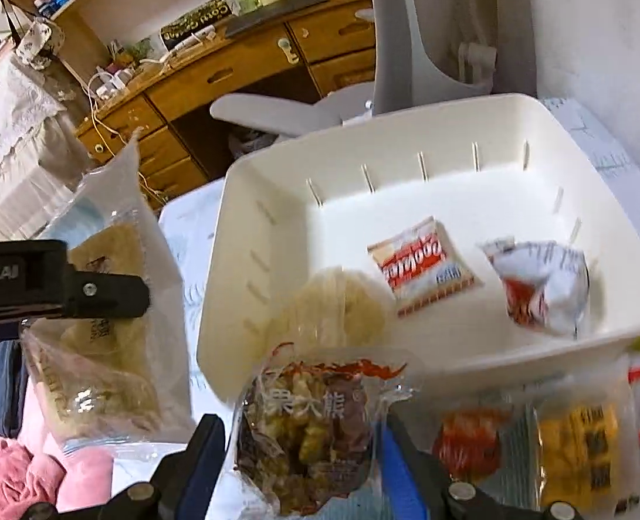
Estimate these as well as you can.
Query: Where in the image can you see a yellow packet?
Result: <583, 452>
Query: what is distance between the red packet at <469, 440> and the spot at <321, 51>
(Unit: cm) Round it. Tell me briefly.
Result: About 105cm apart.
